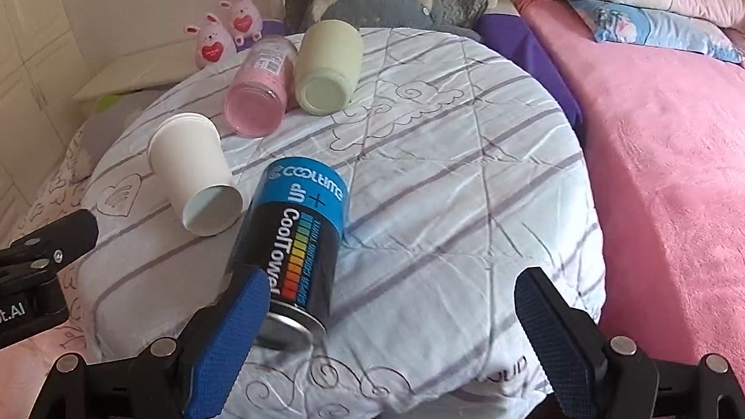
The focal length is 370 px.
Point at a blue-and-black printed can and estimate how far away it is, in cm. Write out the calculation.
Position in the image: (292, 231)
Endpoints: (235, 243), (336, 261)
Size in the image = sqrt((336 - 235)^2 + (261 - 243)^2) = 103 px
Actual size: about 5.9 cm
Distance = focal length * actual size / size in the image = 370 * 5.9 / 103 = 21.2 cm
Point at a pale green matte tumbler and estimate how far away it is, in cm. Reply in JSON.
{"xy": [331, 49], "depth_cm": 38.4}
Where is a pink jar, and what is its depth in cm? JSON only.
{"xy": [254, 106], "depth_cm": 35.7}
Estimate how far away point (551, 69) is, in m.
0.755
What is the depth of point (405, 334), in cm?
20.5
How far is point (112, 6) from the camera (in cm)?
134.0
